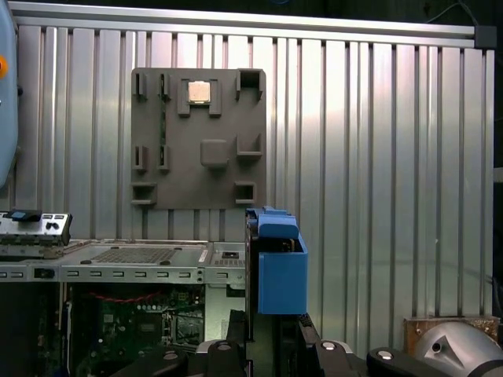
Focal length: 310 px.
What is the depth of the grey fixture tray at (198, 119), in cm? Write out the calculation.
Real size ≈ 21.3 cm
Edges: (198, 69), (198, 208)
Size in the image = 208 − 69 = 139 px
Depth = focal length × real size / size in the image = 310 × 21.3 / 139 = 47.5 cm
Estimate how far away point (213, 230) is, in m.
0.485
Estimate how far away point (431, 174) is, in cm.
51.0
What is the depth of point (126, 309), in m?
0.458
